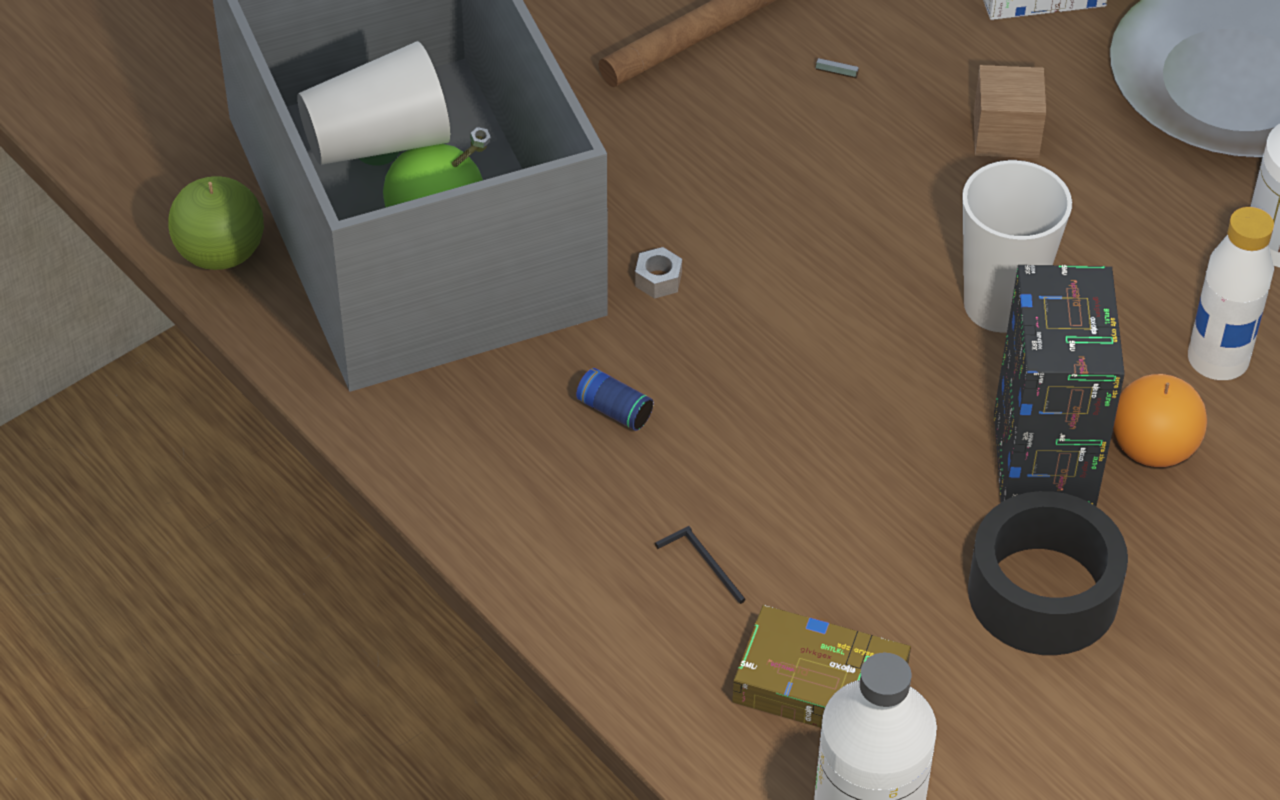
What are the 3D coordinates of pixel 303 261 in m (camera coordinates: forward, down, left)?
(2.099, -0.101, 0.246)

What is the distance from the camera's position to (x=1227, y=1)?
2.322 m

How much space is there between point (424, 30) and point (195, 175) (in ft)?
0.699

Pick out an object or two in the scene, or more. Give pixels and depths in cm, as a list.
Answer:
- battery (615, 399): 203.6 cm

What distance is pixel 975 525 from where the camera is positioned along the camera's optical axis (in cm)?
199.7

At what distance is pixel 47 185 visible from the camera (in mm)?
2219

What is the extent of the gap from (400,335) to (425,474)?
10.3cm

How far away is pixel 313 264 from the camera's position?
205.8cm

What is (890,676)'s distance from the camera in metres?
1.696

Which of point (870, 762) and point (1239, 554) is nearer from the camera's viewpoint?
point (870, 762)

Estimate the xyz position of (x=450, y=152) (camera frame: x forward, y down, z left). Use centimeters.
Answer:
(211.3, -18.2, 14.0)

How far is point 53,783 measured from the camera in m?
2.719

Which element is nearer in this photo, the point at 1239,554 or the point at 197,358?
the point at 1239,554

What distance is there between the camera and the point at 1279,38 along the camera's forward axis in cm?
230.6

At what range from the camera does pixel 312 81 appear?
2.242m

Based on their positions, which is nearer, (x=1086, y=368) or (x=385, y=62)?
(x=1086, y=368)

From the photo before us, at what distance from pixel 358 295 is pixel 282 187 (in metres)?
0.141

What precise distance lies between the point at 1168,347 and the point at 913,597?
0.993 ft
